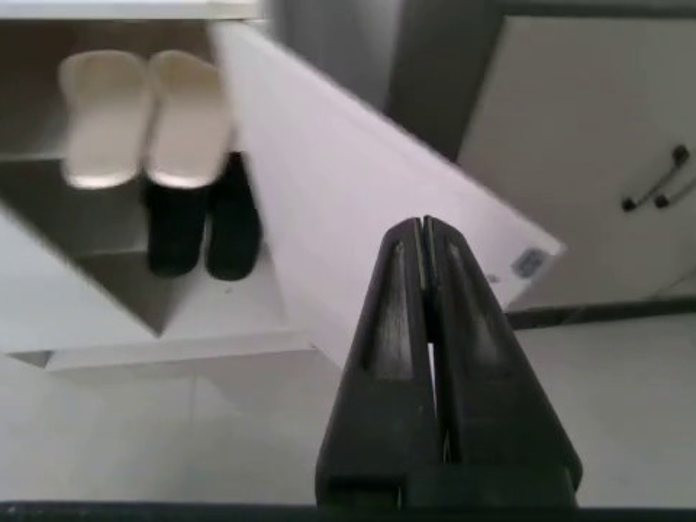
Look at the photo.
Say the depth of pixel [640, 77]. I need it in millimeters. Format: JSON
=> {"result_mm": 413}
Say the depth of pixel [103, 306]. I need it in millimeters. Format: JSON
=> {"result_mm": 788}
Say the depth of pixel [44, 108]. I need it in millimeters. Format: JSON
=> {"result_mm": 582}
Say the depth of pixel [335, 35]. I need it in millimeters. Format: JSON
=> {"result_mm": 735}
